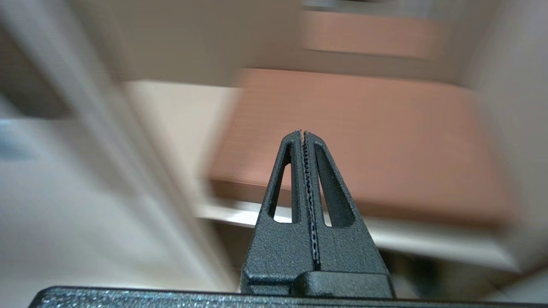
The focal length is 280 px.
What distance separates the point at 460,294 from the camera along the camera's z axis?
748 millimetres

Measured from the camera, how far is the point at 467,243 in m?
0.596

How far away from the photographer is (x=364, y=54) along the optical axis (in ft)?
2.591

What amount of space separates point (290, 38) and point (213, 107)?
322 millimetres

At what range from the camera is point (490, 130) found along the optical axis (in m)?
0.682

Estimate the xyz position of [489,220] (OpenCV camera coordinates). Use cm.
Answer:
(43.6, 13.4, 55.6)

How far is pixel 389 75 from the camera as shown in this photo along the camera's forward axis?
2.686ft

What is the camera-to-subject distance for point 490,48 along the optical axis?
0.706 m

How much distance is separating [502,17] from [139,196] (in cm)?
86.7

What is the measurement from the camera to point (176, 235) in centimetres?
50.6

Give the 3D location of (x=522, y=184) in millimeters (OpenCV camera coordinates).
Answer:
(506, 61, 560)

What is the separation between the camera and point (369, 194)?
1.905 feet

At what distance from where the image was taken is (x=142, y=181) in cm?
37.7

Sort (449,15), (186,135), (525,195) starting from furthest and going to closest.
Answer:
(186,135) > (449,15) > (525,195)

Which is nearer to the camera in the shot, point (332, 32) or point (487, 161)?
point (487, 161)

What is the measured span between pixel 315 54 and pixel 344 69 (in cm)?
9.9

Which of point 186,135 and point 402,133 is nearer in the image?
point 402,133

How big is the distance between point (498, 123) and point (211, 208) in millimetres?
722

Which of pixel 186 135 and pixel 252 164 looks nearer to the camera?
pixel 252 164

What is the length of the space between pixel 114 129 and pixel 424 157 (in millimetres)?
615

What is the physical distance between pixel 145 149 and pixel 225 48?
59.3 cm

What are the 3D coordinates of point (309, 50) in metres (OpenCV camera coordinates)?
(0.100, -0.305, 0.807)

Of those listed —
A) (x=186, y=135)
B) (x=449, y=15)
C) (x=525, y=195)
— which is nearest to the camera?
(x=525, y=195)
